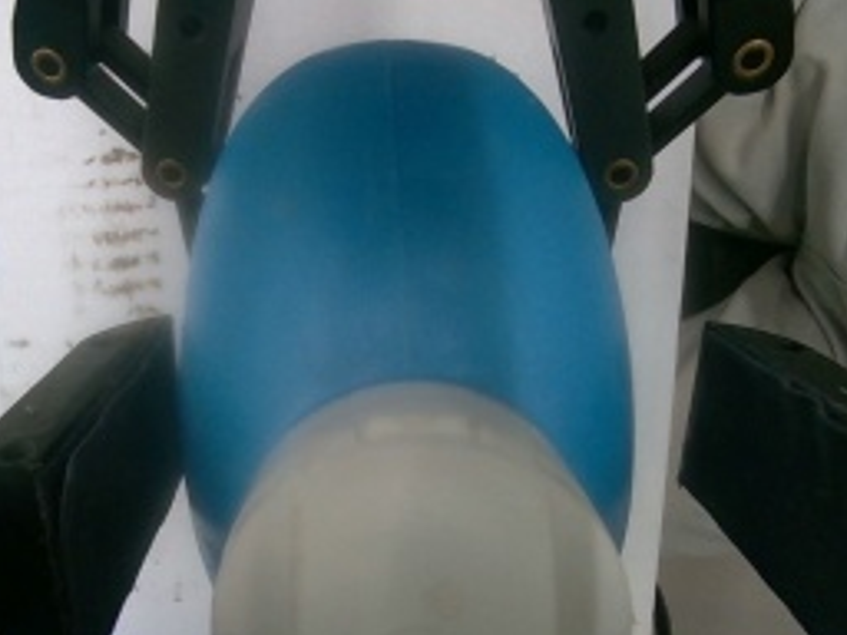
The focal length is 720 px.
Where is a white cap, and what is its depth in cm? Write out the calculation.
Location: (425, 603)
Endpoints: (223, 558), (617, 558)
Apparent span = 617 - 223 = 394 px
True span: about 2.5 cm
Depth = focal length * true span / apparent span = 720 * 2.5 / 394 = 4.6 cm
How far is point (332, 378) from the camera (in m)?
0.063
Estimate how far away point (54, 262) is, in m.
0.311
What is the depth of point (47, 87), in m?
0.086
